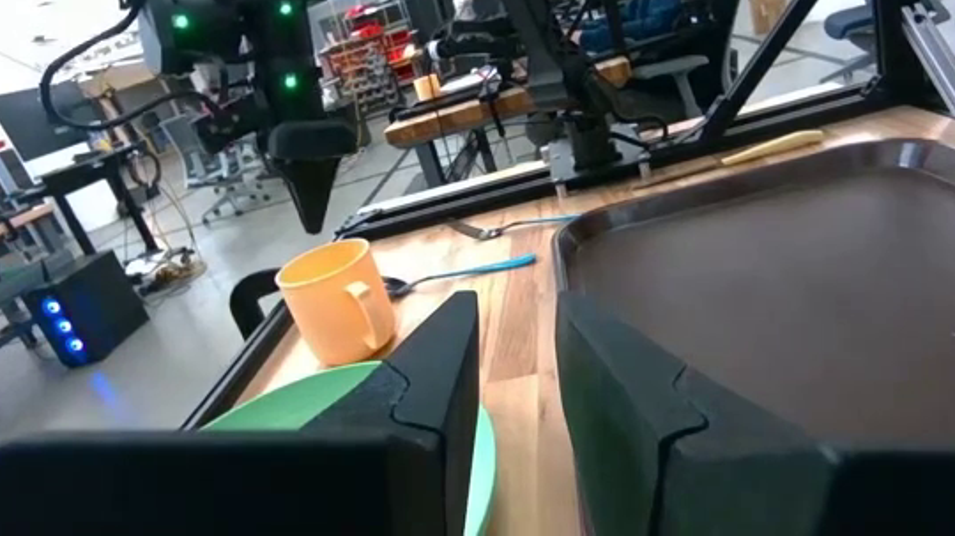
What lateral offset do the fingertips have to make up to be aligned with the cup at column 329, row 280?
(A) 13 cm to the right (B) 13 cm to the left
B
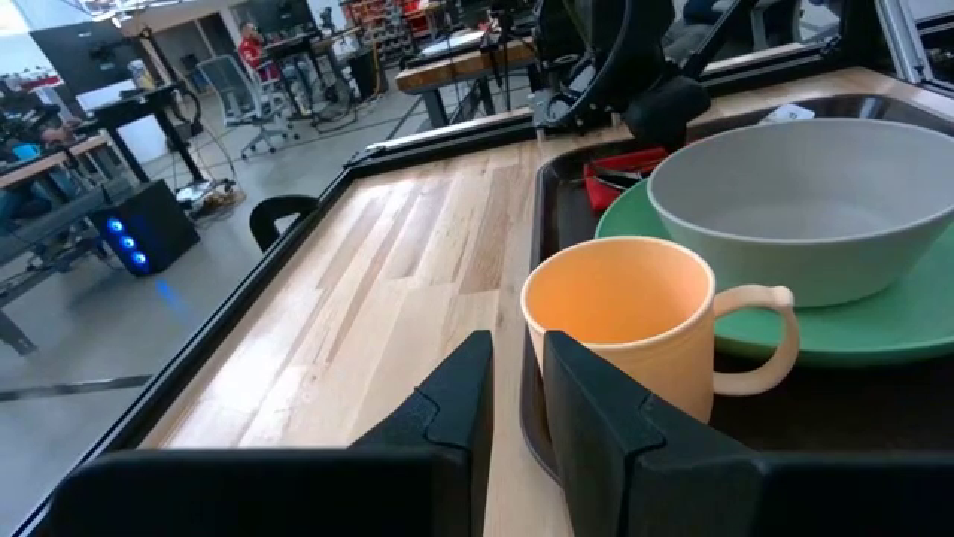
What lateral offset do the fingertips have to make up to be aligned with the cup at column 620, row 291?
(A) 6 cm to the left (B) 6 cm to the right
B
